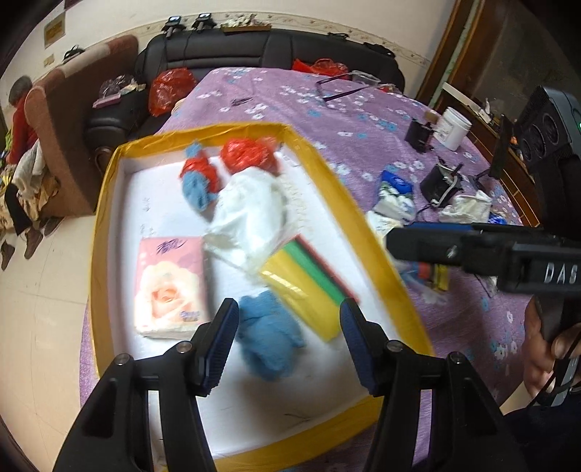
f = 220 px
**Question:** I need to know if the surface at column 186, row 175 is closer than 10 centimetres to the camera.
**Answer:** No.

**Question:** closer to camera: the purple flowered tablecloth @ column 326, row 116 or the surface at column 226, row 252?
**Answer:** the surface at column 226, row 252

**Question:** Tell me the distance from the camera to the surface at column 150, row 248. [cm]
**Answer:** The depth is 14.9 centimetres.

